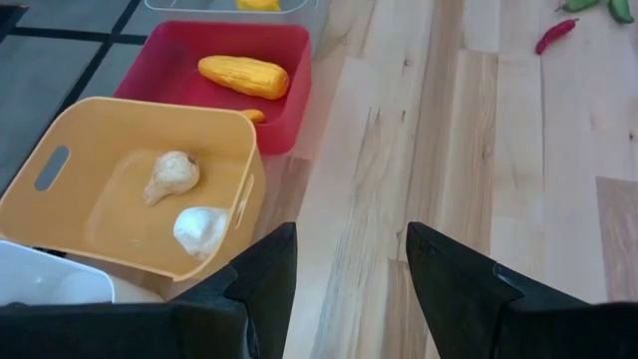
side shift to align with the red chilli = right by 10 inches
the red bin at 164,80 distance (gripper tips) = 15 inches
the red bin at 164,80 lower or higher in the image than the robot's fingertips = higher
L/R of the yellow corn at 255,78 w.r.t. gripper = left
